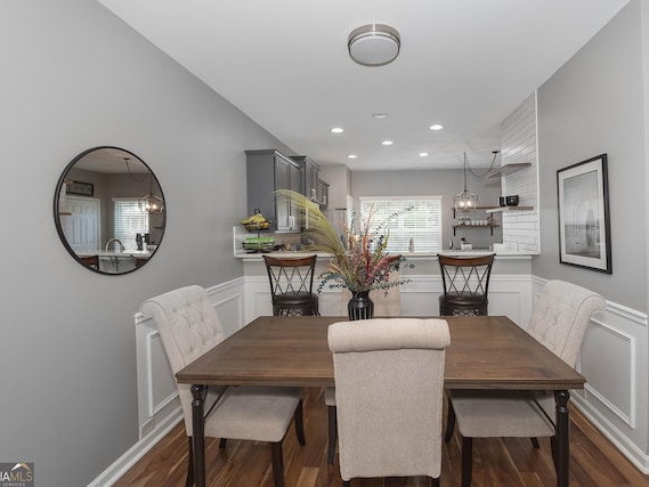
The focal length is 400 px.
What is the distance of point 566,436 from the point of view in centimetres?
158

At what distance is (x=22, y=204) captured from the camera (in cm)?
168

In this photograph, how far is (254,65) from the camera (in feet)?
9.77

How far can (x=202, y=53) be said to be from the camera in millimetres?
2765

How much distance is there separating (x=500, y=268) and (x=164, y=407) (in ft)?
10.1

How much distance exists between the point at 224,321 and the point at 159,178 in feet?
4.87

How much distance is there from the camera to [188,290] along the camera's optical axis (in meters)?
2.18

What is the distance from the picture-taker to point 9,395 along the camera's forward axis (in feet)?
5.26

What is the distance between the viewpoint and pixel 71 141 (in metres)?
1.94

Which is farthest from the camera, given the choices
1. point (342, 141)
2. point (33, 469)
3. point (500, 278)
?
point (342, 141)

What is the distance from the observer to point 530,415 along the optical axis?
1763 millimetres

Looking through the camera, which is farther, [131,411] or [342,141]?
[342,141]

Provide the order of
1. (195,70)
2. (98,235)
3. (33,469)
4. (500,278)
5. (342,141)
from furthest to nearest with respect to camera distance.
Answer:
(342,141)
(500,278)
(195,70)
(98,235)
(33,469)

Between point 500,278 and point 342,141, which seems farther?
point 342,141

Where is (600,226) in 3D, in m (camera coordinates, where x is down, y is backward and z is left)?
(-0.11, -2.53, -1.75)

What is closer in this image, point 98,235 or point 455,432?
point 98,235

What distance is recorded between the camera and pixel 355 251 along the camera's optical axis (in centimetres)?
215

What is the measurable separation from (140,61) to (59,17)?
601 mm

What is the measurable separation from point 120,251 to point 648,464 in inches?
121

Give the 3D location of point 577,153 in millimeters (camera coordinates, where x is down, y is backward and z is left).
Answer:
(-643, -2848, -1807)

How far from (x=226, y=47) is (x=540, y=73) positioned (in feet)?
8.02

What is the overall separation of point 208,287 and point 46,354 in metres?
1.58

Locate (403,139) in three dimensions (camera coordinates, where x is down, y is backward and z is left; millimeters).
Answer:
(-1431, -5511, -1085)
